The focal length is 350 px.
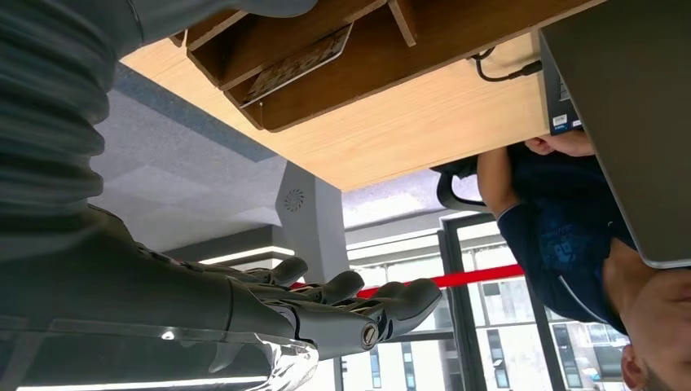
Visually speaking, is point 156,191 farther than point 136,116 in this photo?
Yes

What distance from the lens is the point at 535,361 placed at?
372.5 centimetres

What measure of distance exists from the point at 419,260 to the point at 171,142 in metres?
3.629

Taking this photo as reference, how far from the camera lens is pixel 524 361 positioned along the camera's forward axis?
148.41 inches

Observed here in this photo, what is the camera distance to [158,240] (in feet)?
12.642

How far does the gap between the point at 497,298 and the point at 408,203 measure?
5.491ft

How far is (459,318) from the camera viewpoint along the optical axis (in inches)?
150.91

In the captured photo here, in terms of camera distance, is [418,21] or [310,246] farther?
[310,246]

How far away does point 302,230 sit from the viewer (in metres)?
1.419

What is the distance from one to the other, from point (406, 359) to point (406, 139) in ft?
14.252

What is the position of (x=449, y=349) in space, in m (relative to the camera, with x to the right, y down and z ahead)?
(1.232, 1.761, 4.132)

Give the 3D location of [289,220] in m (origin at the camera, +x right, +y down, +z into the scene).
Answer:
(-0.230, 0.084, 1.464)

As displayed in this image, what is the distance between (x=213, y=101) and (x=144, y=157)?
2039 mm

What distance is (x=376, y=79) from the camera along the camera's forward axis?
18.6 centimetres

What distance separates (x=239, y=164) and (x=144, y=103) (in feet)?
2.480

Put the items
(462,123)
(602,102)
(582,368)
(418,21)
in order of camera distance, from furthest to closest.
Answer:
(582,368) > (462,123) > (602,102) > (418,21)

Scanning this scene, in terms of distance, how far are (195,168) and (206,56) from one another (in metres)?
2.336

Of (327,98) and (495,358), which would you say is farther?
(495,358)

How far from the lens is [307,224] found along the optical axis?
141.6 cm

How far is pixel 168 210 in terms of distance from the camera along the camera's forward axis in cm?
303.6

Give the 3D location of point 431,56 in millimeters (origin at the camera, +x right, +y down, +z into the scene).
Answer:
(43, -71, 173)

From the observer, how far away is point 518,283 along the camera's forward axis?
3.977 meters

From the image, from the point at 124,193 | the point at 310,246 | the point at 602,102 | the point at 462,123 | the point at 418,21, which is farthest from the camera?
the point at 124,193
